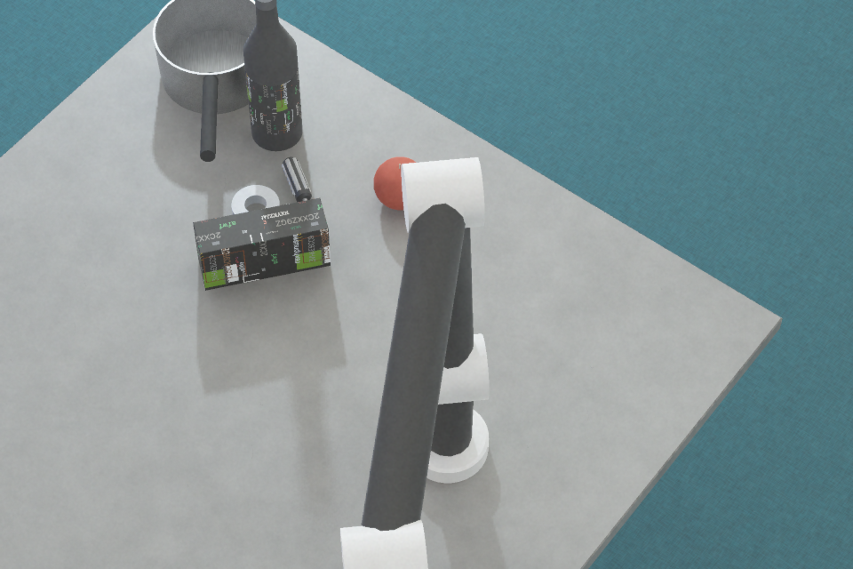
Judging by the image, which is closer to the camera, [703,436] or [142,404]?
[142,404]

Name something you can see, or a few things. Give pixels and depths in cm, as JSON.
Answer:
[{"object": "pot", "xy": [204, 59], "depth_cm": 319.5}, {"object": "box", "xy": [262, 244], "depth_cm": 290.3}]

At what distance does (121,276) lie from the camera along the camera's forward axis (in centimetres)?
297.5

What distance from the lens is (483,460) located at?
9.173 ft

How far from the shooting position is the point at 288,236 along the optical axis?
2.904 m

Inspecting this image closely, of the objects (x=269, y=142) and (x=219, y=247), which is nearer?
(x=219, y=247)

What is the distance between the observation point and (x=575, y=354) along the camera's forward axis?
2905mm

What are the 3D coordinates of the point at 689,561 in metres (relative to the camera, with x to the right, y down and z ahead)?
(0.429, 0.452, 3.431)

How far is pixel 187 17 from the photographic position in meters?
3.186

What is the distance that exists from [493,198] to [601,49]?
1.069 metres

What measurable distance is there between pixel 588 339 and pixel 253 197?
1.736 feet

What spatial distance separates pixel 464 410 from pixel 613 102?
1.410 m

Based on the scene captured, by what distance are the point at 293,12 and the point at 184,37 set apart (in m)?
0.898

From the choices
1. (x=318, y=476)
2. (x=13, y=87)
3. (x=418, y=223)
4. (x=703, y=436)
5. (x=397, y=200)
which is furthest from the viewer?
(x=13, y=87)

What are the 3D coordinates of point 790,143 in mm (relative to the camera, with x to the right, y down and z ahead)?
(678, -262, 3917)

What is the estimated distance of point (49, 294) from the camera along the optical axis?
2957mm

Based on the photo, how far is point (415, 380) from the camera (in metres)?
2.379

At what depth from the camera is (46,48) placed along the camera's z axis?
13.249 ft
